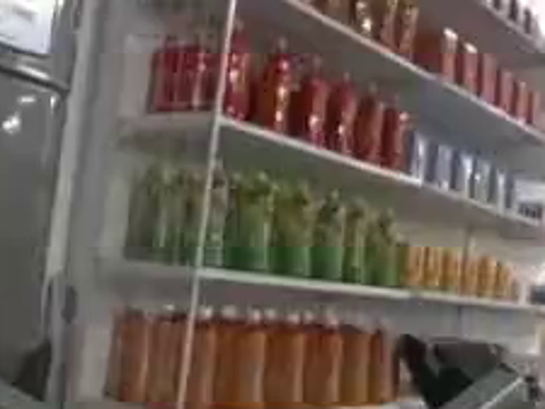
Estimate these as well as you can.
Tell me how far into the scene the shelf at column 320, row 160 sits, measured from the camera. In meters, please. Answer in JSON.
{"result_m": 2.12}
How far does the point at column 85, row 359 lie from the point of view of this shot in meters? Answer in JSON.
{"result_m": 2.00}
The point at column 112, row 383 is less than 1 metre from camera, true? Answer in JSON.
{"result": false}
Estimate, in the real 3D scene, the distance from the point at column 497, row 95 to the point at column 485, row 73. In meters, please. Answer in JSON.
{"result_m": 0.14}
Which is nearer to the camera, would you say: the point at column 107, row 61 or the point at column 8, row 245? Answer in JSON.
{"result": "point at column 8, row 245"}
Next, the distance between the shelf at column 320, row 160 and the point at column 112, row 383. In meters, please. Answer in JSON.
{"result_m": 0.78}
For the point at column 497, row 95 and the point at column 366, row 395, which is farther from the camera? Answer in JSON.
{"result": "point at column 497, row 95"}
